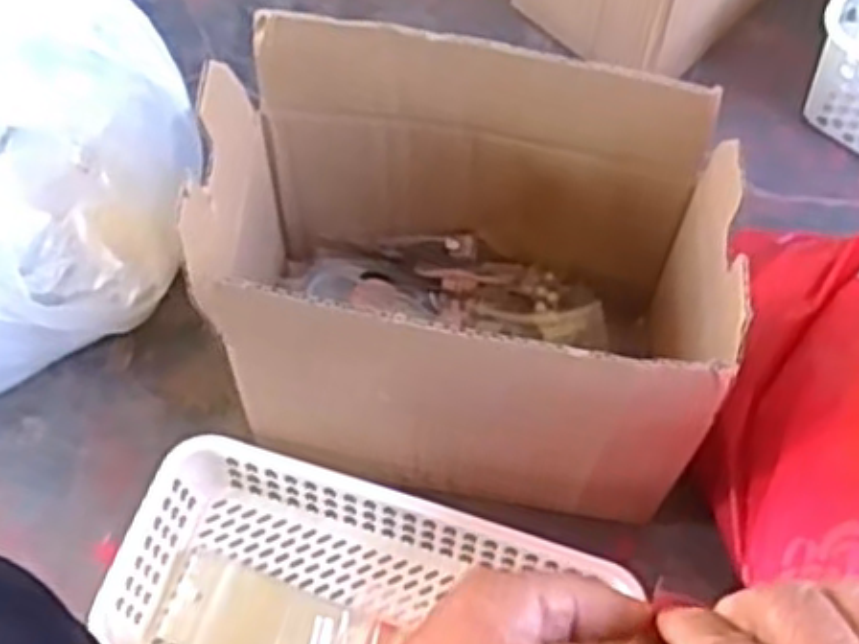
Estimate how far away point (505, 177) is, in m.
0.506
